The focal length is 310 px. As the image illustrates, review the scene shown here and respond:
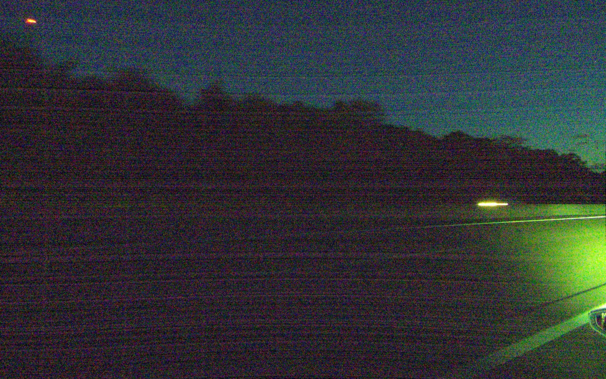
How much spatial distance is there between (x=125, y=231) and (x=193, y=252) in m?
3.65

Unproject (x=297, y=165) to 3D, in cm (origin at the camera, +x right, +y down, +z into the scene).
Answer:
(-101, -311, 3901)

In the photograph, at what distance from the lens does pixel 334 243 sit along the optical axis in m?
8.58

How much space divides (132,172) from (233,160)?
34.9ft

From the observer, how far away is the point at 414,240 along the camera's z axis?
955 cm

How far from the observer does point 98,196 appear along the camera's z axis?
27868 mm

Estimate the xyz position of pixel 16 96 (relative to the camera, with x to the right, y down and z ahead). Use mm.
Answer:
(-24464, -7755, 26304)

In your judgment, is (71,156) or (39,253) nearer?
(39,253)

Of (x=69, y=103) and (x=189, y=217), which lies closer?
(x=189, y=217)

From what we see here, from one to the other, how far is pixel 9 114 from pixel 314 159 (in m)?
29.9

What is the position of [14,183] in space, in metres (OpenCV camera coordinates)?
(-23.21, -0.65, 24.85)

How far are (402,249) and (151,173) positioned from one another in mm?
30580

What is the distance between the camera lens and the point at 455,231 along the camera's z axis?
11824 mm

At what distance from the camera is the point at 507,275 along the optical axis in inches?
227

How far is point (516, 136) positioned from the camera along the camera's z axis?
7895cm

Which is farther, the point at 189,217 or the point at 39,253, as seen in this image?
the point at 189,217

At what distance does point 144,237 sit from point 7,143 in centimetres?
2407

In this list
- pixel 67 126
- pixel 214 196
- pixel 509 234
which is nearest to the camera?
pixel 509 234

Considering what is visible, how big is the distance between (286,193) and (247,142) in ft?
24.5

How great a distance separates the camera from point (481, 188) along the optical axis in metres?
64.7

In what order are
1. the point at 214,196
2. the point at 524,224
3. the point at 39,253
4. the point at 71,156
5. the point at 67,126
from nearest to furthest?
1. the point at 39,253
2. the point at 524,224
3. the point at 67,126
4. the point at 71,156
5. the point at 214,196

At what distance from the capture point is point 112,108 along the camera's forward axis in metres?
28.2

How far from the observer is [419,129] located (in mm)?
68384
